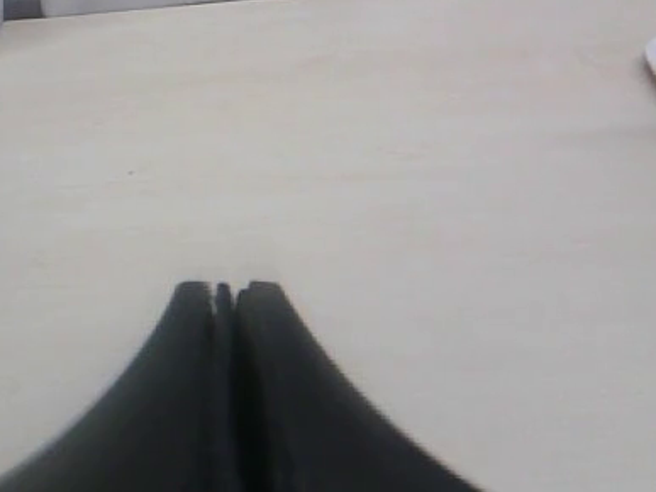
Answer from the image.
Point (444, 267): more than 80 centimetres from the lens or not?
No.
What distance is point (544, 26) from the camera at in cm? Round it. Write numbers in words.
Fifty-nine centimetres.
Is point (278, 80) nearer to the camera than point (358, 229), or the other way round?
Point (358, 229).
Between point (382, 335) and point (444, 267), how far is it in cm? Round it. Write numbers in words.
Five centimetres.
